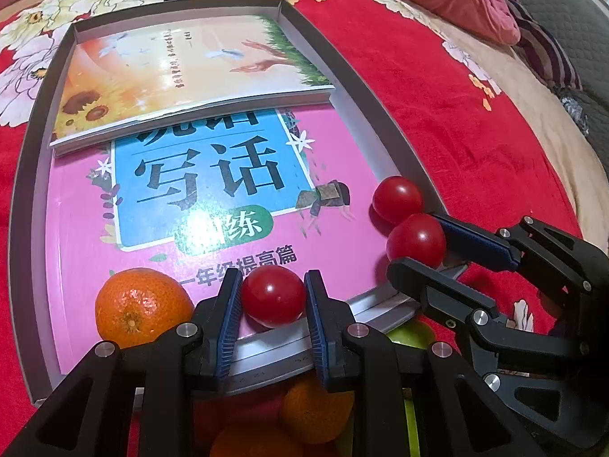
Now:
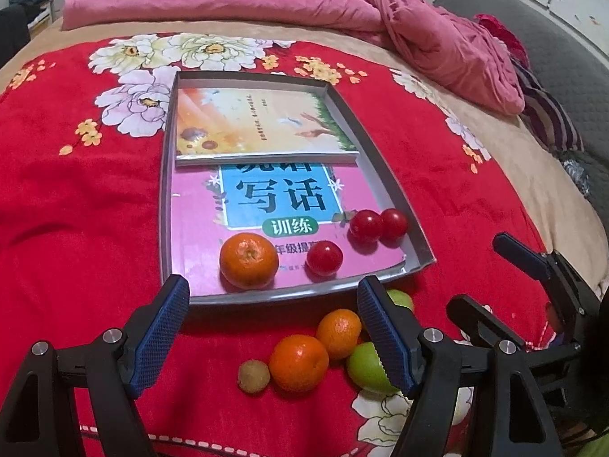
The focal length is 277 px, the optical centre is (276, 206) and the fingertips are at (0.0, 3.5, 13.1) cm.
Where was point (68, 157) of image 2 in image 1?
out of view
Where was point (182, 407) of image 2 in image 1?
out of view
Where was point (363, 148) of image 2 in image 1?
[340, 81]
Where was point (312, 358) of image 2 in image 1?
out of view
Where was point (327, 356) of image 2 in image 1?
out of view
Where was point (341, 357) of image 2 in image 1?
[325, 440]
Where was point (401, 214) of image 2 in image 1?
[410, 184]
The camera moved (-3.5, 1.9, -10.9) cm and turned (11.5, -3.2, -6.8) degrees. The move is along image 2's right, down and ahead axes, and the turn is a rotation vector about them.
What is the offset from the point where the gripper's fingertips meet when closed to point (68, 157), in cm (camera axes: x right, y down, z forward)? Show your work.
Match in image 1: out of view, so can't triangulate
Depth by eye ~ 22.5 cm
Right of the camera ~ -21.5 cm
Down from the camera ~ -5.1 cm
Offset = (right, down, depth) - fingertips = (-21.5, -5.1, 22.5) - (0.0, 3.5, 13.1) = (-21.5, -8.6, 9.4) cm
Would the fingertips close on that exact spot? no
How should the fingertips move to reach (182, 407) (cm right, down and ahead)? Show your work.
Match in image 1: out of view, so can't triangulate
Depth by eye ~ 14.1 cm
Right of the camera ~ -6.3 cm
Down from the camera ~ 13.5 cm
Offset = (right, down, depth) - fingertips = (-6.3, 13.5, 14.1) - (0.0, 3.5, 13.1) = (-6.3, 10.0, 1.0) cm
Would the fingertips close on that exact spot? no
